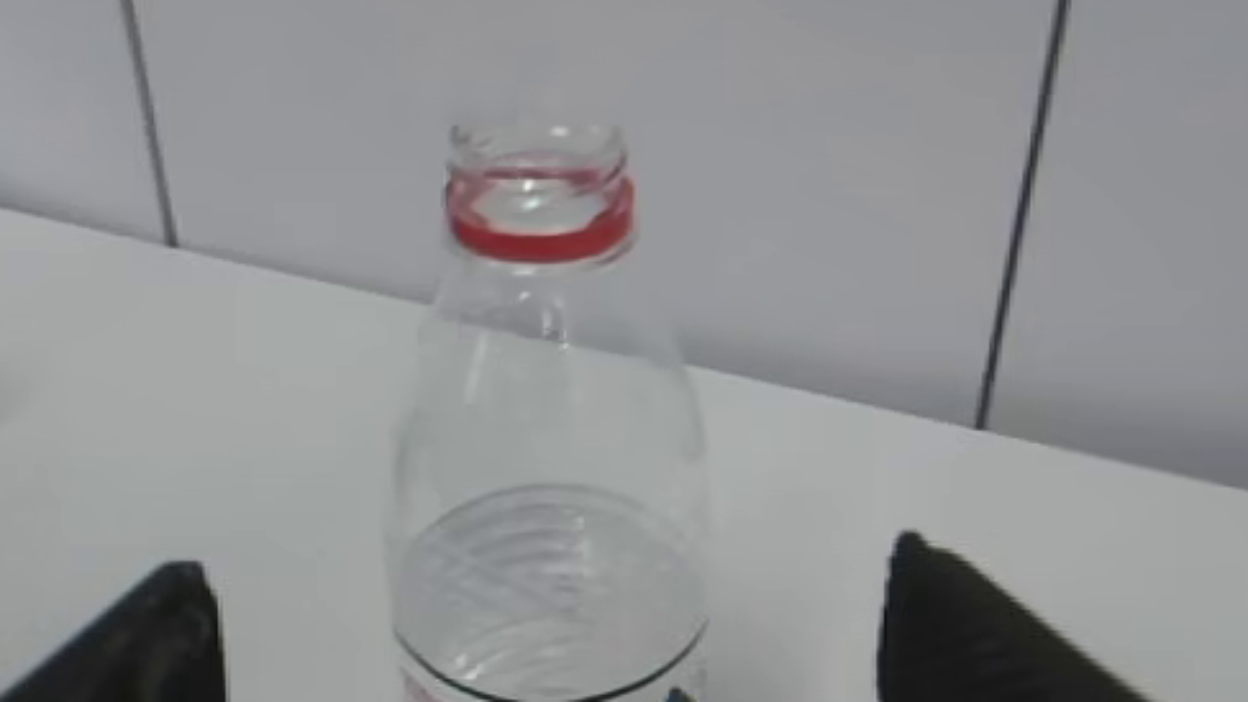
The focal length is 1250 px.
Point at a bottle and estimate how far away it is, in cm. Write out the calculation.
Location: (549, 465)
Opposite edges: (390, 575), (700, 575)
Size in pixels = 700 - 390 = 310 px
Actual size ≈ 5.8 cm
Depth = focal length × actual size / size in pixels = 1250 × 5.8 / 310 = 23.4 cm
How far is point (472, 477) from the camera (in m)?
0.219
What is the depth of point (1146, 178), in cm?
45.3
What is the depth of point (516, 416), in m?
0.214
